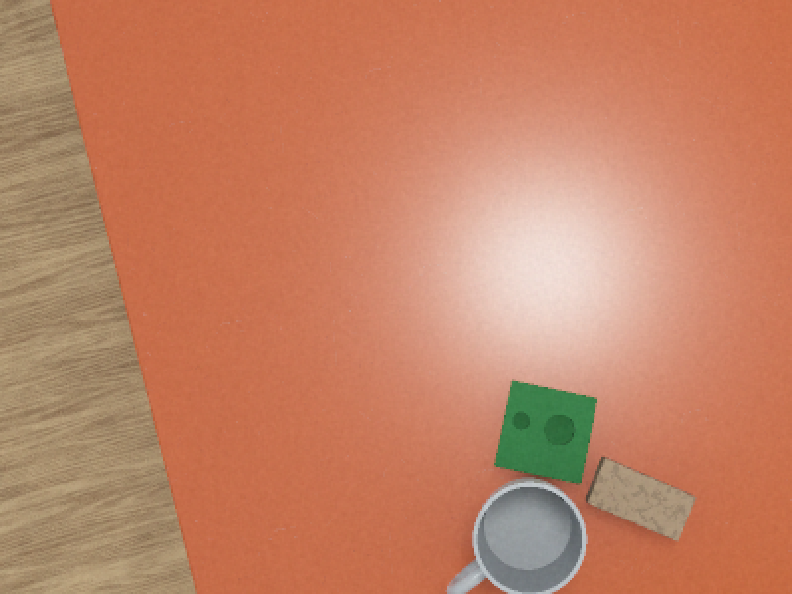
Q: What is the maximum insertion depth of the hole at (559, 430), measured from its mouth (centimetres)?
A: 0.9 cm
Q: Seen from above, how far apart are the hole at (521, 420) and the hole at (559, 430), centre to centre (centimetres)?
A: 2.9 cm
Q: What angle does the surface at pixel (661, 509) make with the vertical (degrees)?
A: 90°
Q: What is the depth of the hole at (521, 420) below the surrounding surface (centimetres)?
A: 0.7 cm
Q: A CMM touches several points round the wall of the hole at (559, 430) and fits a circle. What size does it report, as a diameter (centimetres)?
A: 2.2 cm
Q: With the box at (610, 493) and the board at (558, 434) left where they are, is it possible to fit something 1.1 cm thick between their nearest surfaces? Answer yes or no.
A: No
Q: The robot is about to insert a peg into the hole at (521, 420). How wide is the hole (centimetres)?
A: 1.3 cm
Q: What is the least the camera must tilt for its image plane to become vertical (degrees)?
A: 83°
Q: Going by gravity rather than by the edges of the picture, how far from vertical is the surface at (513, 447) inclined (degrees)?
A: 90°
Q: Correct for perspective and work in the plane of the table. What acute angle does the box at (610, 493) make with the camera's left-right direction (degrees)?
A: 24°
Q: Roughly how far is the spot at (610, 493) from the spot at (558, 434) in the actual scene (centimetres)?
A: 5.9 cm
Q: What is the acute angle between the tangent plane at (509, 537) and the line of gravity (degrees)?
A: 90°
